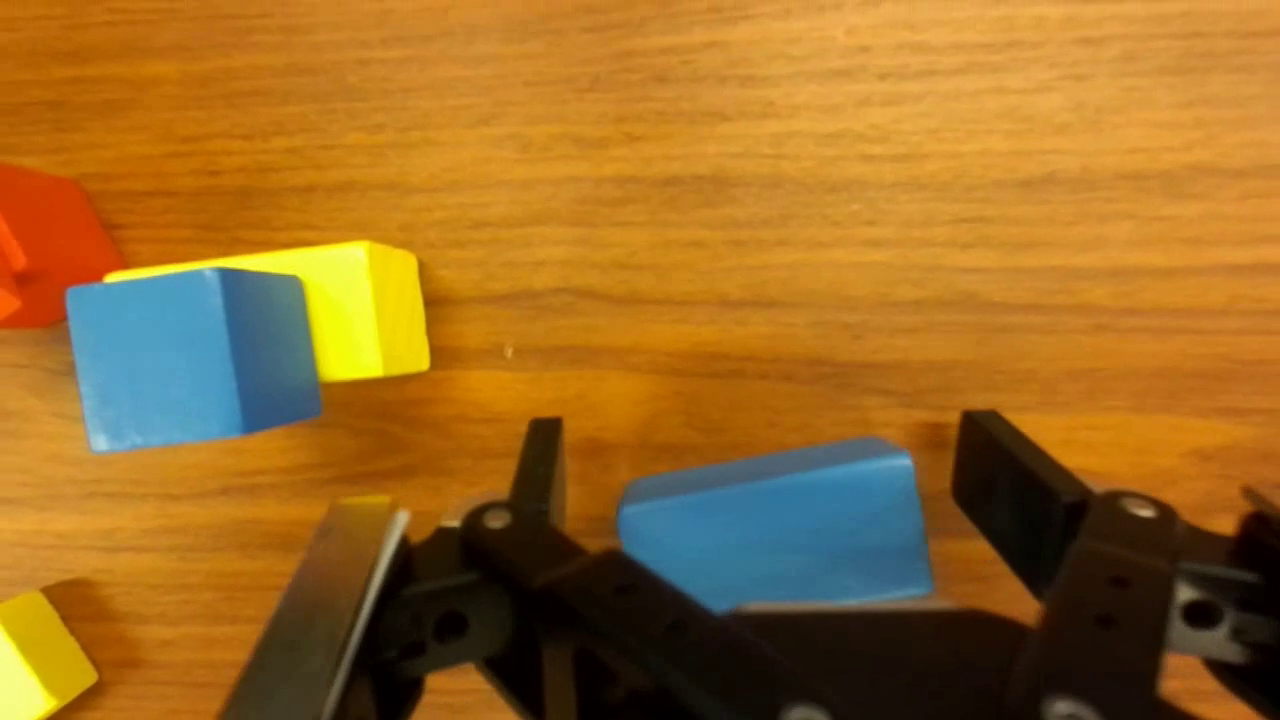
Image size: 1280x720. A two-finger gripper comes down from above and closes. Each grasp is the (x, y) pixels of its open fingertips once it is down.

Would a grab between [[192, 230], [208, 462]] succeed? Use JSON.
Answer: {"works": true}

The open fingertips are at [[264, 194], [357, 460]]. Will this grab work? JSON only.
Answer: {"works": true}

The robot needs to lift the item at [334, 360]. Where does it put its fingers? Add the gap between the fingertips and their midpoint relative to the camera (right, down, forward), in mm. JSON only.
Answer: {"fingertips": [[239, 500], [290, 177]], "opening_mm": 70, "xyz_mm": [-81, -5, 157]}

